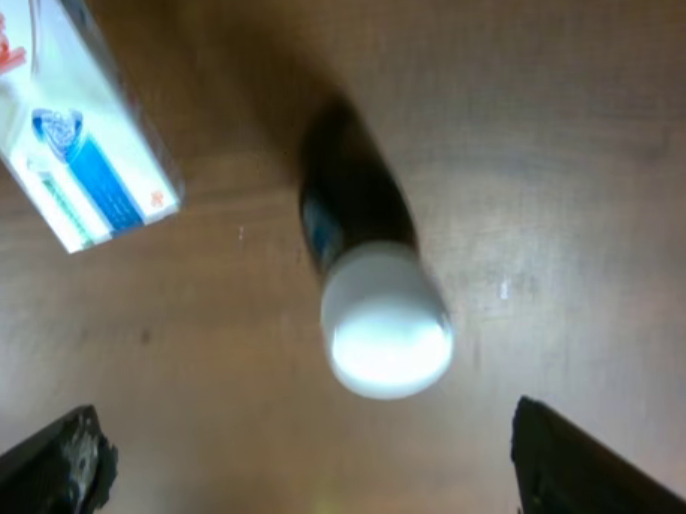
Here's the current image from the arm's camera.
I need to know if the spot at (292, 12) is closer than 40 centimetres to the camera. yes
